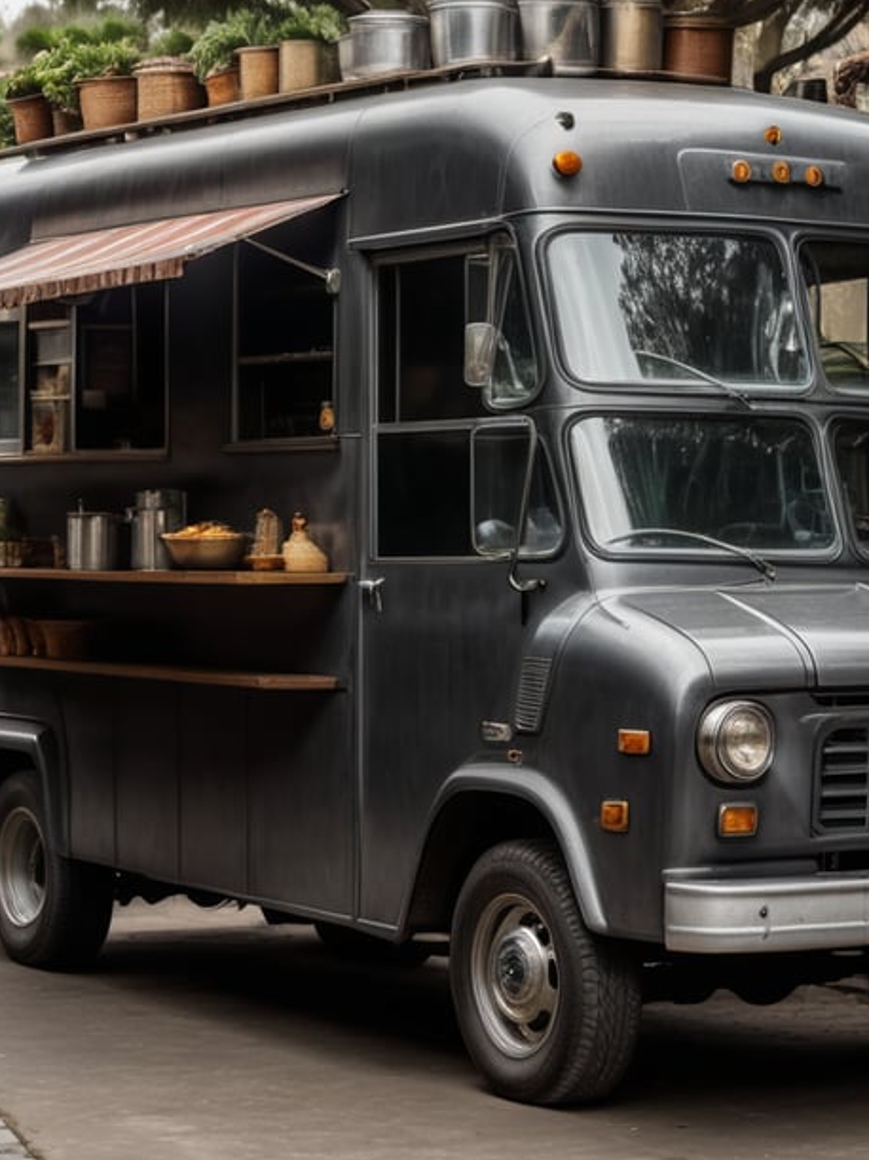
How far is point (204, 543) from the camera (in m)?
10.734
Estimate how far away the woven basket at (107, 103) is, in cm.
1269.5
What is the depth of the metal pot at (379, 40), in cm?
1086.7
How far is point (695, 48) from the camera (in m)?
10.781
